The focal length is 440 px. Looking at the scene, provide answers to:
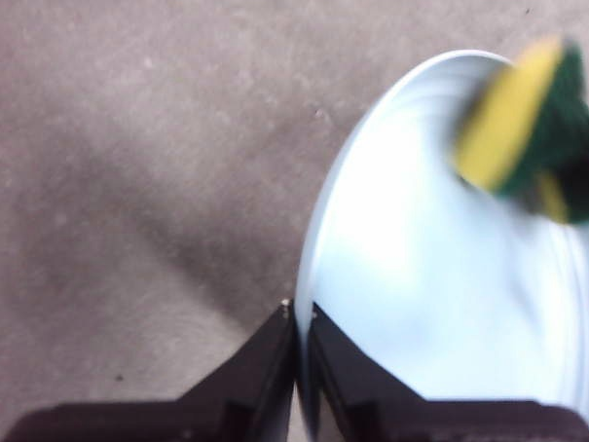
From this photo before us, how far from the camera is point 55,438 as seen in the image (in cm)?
5.2

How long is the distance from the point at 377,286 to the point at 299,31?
0.922ft

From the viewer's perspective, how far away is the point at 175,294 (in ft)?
0.939

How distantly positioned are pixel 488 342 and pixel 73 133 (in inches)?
11.22

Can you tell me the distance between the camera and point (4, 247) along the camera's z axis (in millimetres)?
276

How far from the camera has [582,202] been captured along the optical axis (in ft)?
0.658

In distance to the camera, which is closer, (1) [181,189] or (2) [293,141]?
(1) [181,189]

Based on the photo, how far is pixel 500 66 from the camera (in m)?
0.180

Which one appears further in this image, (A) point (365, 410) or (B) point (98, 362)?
(B) point (98, 362)

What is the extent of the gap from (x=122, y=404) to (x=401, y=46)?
0.391 meters

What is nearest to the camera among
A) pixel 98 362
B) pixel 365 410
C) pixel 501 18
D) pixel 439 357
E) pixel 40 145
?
pixel 365 410

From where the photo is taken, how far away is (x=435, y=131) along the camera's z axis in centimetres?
17.7

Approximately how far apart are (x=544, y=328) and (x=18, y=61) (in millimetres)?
367

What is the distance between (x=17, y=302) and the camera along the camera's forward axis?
268 millimetres

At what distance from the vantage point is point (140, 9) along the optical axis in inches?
13.67

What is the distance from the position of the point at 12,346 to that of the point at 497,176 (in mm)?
277

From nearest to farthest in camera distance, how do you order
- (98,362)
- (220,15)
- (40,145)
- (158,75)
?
1. (98,362)
2. (40,145)
3. (158,75)
4. (220,15)

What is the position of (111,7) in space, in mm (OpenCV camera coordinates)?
(-139, -163, 343)

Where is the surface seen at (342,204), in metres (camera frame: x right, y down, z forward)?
(0.016, -0.005, 0.148)

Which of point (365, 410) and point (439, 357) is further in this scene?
point (439, 357)

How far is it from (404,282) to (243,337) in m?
0.151

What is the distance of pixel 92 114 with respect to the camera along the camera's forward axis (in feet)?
1.030

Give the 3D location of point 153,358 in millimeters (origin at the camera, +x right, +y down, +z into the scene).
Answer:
(-87, 85, 273)
